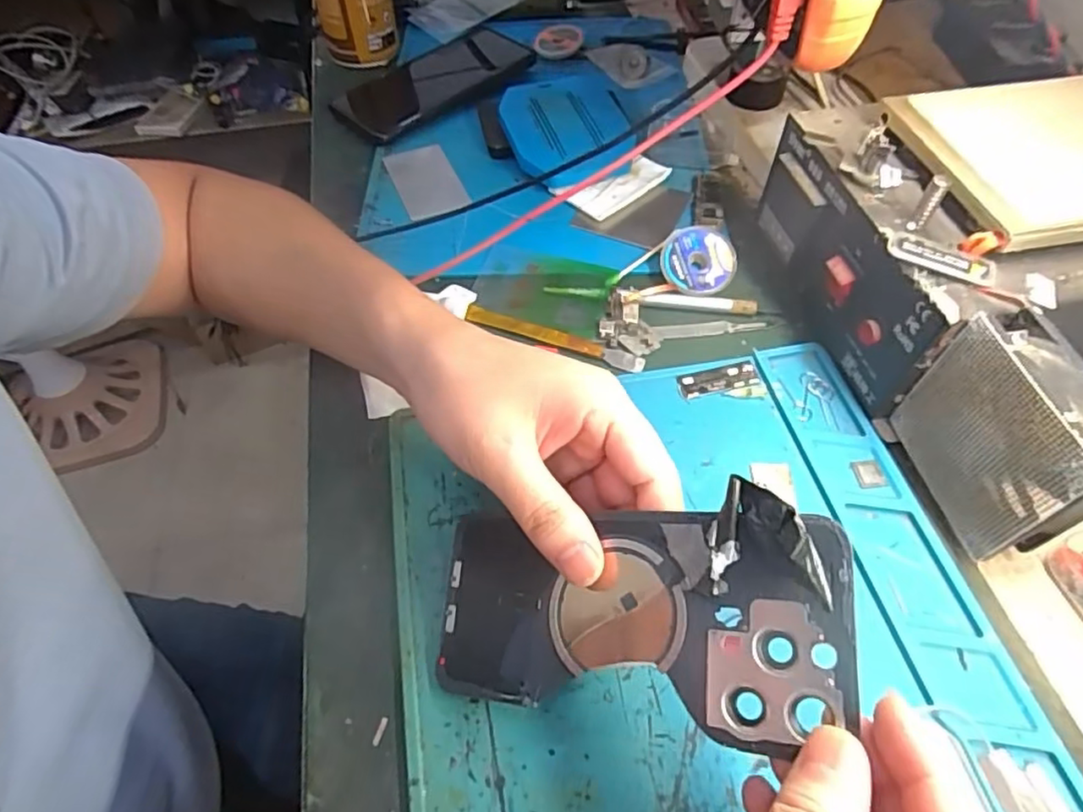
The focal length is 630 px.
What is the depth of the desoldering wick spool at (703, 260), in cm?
40.3
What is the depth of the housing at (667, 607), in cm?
23.2
